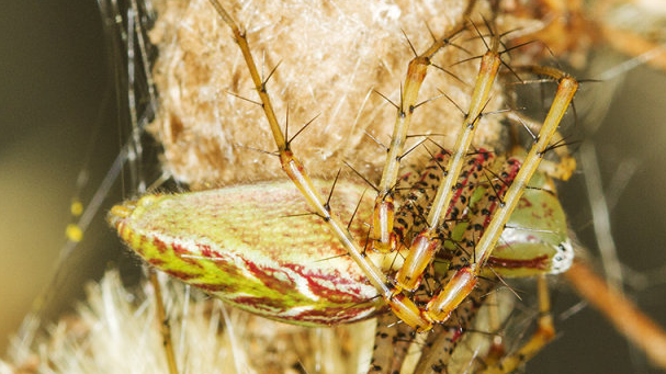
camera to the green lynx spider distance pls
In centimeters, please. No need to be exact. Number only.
4
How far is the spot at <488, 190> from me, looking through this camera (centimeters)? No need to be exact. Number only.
4
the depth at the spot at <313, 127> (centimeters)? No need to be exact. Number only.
4
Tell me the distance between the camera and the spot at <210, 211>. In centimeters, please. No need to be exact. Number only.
4
